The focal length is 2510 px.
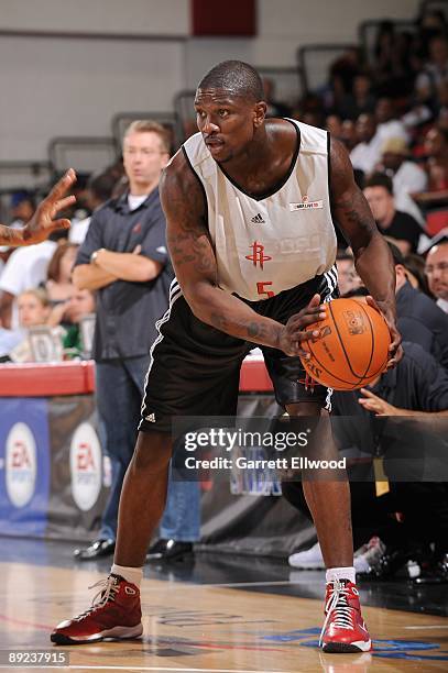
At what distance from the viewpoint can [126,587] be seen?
8057 millimetres

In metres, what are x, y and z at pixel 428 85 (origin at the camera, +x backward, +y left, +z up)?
(-29.24, -2.38, 2.93)

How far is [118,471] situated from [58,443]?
6.69ft

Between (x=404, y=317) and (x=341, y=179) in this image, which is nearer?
(x=341, y=179)

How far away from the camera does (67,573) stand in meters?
11.4

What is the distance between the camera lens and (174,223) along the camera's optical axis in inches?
297

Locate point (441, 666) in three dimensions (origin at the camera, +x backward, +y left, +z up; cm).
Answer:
(-694, -60, -91)

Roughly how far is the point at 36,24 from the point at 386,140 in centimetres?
916

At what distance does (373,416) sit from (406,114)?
745 inches

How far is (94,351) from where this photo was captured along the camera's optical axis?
485 inches

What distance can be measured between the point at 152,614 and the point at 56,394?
5456 millimetres

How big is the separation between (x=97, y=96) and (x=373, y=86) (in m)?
6.00

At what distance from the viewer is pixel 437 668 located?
690 centimetres

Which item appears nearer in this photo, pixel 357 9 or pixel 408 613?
pixel 408 613

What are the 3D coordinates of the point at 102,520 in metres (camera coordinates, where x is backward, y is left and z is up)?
(-12.75, 0.61, -0.94)

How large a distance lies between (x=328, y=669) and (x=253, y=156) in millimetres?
1553

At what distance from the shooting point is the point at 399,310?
1107 cm

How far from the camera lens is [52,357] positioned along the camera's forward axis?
49.9ft

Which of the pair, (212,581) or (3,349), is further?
(3,349)

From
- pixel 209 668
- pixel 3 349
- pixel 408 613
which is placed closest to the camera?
pixel 209 668

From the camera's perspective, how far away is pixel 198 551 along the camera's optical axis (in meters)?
12.9

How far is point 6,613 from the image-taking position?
9066 mm

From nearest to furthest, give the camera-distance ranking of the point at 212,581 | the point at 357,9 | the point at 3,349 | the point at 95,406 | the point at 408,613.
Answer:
the point at 408,613, the point at 212,581, the point at 95,406, the point at 3,349, the point at 357,9
